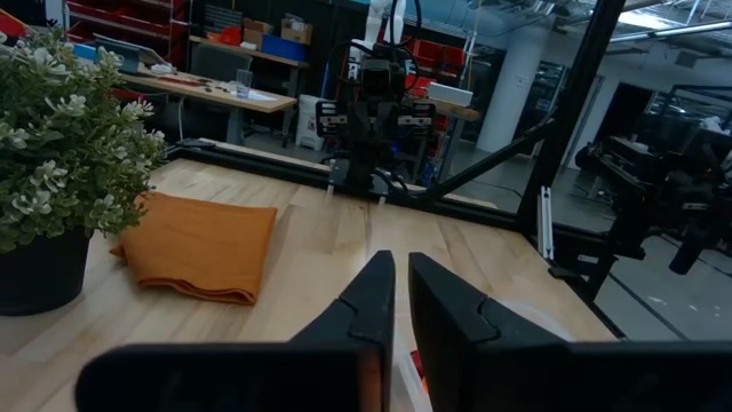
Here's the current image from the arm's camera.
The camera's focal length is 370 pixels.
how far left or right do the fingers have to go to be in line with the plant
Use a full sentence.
Measured sideways from the fingers, the position of the plant is 8.1 inches left.
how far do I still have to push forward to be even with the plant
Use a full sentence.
The approach-axis offset between the TCP and the plant is 5.9 inches.
